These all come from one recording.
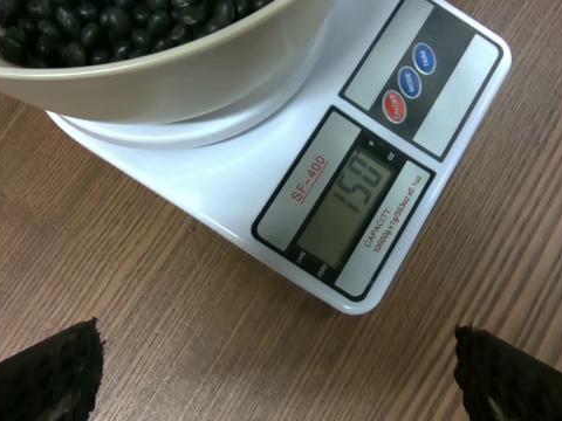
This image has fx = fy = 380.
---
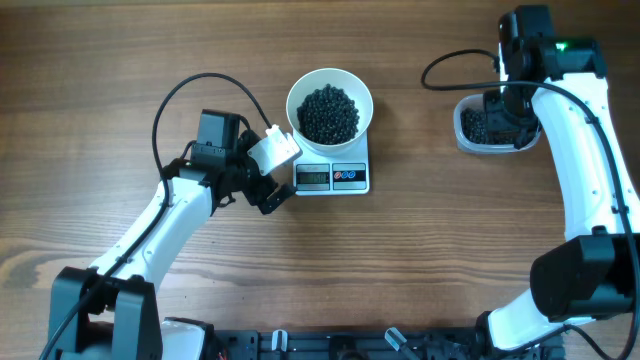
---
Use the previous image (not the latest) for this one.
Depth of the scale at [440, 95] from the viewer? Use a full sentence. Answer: Measured from the camera, the scale at [440, 95] is 17.3 cm away.
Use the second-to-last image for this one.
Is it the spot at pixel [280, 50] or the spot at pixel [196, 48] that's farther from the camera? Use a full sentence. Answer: Between the spot at pixel [196, 48] and the spot at pixel [280, 50], the one that lies farther from the camera is the spot at pixel [280, 50].
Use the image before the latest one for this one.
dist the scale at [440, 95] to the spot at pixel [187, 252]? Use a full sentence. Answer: The vector from the scale at [440, 95] to the spot at pixel [187, 252] has a length of 13.8 cm.
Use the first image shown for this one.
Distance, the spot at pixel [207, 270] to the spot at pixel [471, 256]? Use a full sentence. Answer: The straight-line distance between the spot at pixel [207, 270] and the spot at pixel [471, 256] is 12.4 cm.
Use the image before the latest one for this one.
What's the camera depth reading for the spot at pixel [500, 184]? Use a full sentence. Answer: The image puts the spot at pixel [500, 184] at a depth of 18.3 cm.
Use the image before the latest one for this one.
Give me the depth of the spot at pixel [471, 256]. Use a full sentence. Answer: The estimated depth of the spot at pixel [471, 256] from the camera is 17.7 cm.
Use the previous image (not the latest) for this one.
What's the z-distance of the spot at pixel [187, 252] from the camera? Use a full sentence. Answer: The spot at pixel [187, 252] lies at roughly 18.0 cm from the camera.
